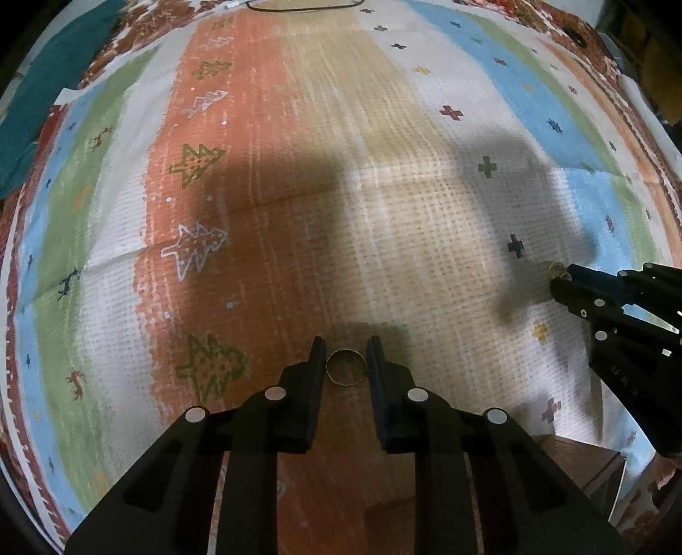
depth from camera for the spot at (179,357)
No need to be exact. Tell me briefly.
Approximately 0.11 m.
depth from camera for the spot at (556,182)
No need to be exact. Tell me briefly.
Approximately 0.15 m.
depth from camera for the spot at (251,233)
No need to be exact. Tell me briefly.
Approximately 0.13 m.
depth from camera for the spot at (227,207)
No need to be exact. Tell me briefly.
Approximately 0.14 m.
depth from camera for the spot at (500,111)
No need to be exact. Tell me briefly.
Approximately 0.16 m.
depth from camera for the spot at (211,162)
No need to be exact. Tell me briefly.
Approximately 0.14 m.
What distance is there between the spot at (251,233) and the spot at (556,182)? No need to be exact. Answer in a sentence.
It comes to 0.23 m.
